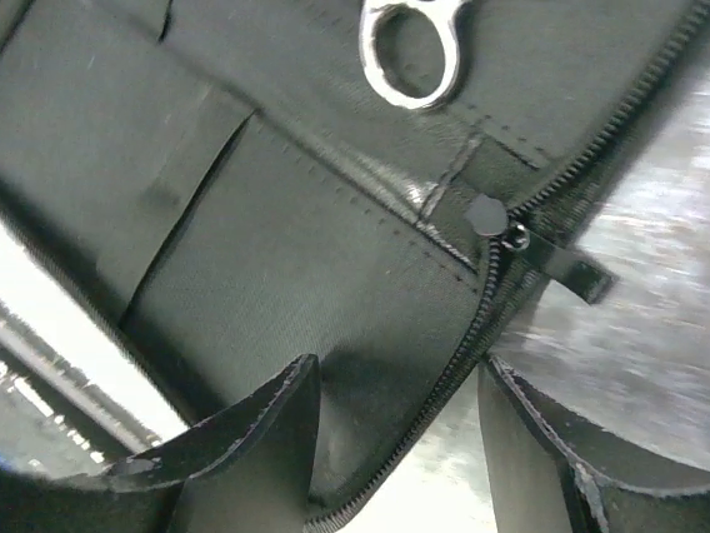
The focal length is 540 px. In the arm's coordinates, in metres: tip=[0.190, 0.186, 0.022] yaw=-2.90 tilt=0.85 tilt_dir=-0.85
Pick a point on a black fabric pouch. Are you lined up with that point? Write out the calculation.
Black fabric pouch: pixel (275, 219)
Where the gripper would land if lowered vertically: (410, 358)
Gap right in the picture ≈ -0.050 m
Gap up in the picture ≈ 0.039 m
Picture right, in the arm's axes = (cos(yaw), sin(yaw)) = (cos(-2.90), sin(-2.90)) = (-0.971, -0.239)
Picture up, in the arm's axes = (-sin(yaw), cos(yaw)) = (0.239, -0.971)
Move = gap right × picture right + gap up × picture up = -0.050 × (-0.971, -0.239) + 0.039 × (0.239, -0.971) = (0.058, -0.026) m
Target = tip + move = (0.190, 0.186) + (0.058, -0.026) = (0.248, 0.160) m
Length of the move = √(0.058² + (-0.026)²) = 0.064 m
Lined up (within 0.02 m)? 0.064 ≥ 0.02, so no
